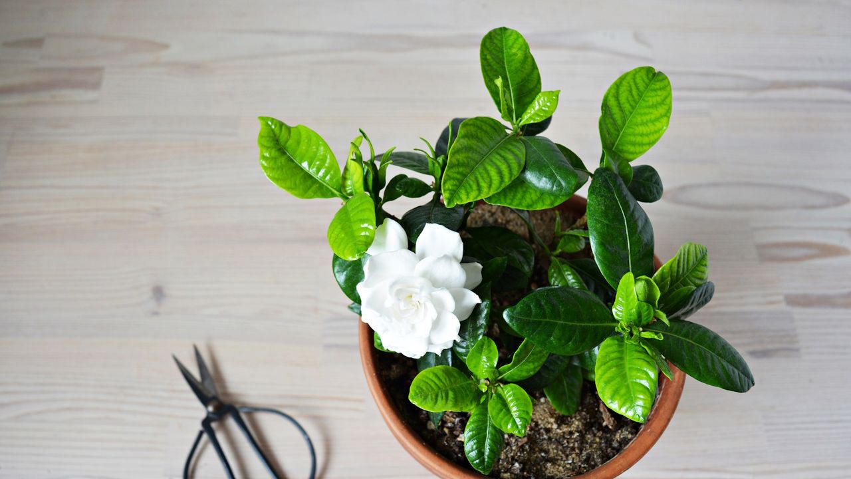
**Hey, how wide's the white gardenia flower?**
0.061 meters.

**open gripper how much for the green leaf near (617,229)?**
0.029 meters.

